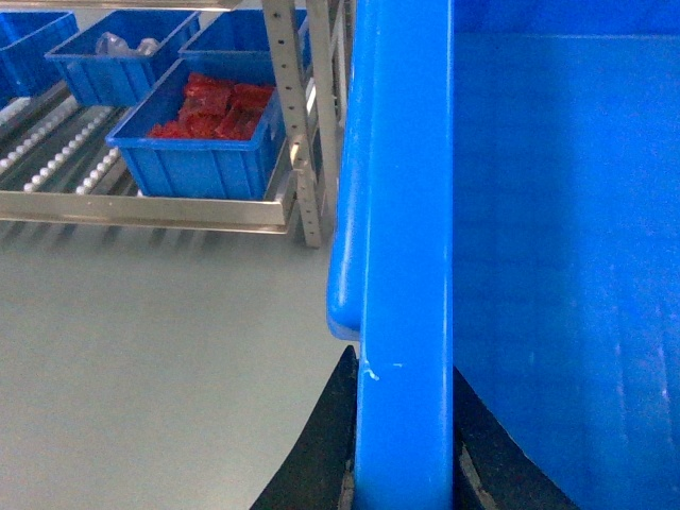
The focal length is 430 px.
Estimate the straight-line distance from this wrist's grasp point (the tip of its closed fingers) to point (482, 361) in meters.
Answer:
0.14

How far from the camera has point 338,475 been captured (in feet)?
0.23

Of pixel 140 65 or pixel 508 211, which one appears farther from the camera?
pixel 140 65

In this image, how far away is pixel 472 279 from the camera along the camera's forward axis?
9.32 inches

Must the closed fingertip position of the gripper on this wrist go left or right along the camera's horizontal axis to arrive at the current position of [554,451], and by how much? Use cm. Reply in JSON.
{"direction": "right", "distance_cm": 9.2}

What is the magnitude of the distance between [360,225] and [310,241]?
1.25 meters

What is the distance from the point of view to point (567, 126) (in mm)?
256

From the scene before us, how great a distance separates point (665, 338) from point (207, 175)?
977 millimetres

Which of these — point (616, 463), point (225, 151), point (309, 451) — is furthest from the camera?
point (225, 151)

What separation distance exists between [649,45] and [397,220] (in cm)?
29.1

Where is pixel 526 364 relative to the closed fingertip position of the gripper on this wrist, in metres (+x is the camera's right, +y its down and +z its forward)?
(0.082, 0.030, 0.122)

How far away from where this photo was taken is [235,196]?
3.467 ft

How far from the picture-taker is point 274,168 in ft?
3.49

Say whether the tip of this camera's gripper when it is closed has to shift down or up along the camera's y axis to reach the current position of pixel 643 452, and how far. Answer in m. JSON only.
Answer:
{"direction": "down", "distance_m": 0.070}

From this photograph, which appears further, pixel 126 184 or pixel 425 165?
pixel 126 184

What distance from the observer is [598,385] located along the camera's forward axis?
0.22 m

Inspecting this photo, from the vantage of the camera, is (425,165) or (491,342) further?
(491,342)

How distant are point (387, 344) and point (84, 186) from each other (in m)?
1.33

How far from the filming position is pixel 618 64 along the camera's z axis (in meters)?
0.27

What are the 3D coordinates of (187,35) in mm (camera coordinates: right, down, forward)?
(-604, -846, 1568)

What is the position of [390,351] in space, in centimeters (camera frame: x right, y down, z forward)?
(0.6, 1.4, 6.9)

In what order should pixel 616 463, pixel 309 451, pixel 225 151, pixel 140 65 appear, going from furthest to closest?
pixel 140 65, pixel 225 151, pixel 616 463, pixel 309 451

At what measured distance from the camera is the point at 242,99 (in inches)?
48.86

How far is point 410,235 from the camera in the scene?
0.238ft

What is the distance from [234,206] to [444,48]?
1.01 m

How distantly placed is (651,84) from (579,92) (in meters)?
0.04

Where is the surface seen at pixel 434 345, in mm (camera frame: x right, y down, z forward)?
(13, 13, 69)
